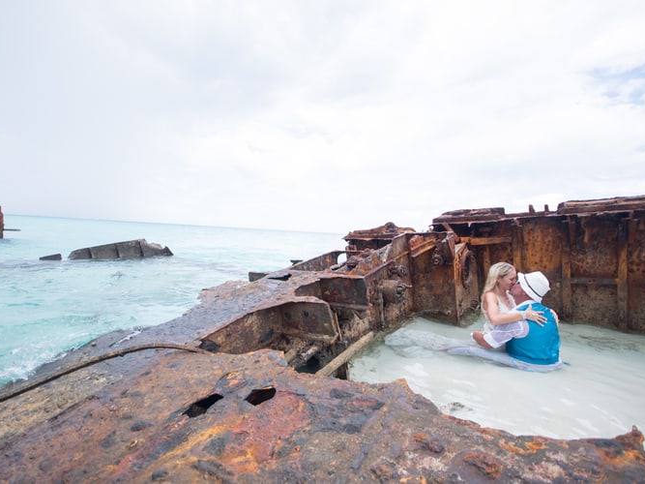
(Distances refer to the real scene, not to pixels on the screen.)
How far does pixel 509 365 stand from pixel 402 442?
3.13 m

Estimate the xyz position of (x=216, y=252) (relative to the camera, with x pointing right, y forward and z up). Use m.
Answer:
(-11.35, 34.35, -1.15)

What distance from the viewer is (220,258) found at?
26995 millimetres

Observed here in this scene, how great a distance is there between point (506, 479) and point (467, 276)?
4896mm

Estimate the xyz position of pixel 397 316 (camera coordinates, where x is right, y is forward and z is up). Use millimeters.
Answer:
(1217, 5219, -1207)

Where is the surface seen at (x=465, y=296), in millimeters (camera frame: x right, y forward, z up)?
(2469, 5577, -955)

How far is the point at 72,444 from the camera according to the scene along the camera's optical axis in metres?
1.48

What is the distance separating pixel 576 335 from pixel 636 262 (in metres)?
1.40

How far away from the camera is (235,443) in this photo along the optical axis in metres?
1.38

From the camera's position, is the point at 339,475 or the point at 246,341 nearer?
the point at 339,475

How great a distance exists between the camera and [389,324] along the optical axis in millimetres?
4988

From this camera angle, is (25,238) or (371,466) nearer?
(371,466)

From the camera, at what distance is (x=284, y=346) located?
11.3 ft

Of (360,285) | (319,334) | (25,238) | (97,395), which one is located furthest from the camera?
(25,238)

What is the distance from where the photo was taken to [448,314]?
5.27 meters

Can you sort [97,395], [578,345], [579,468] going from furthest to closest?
[578,345] > [97,395] > [579,468]

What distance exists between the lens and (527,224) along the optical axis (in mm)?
5649

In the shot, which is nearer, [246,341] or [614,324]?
[246,341]

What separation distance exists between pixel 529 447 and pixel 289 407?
1024mm

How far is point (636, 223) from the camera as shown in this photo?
4.73 metres

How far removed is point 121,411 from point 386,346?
349cm

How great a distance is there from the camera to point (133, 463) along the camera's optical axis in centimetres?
132

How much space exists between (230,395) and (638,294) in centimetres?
616
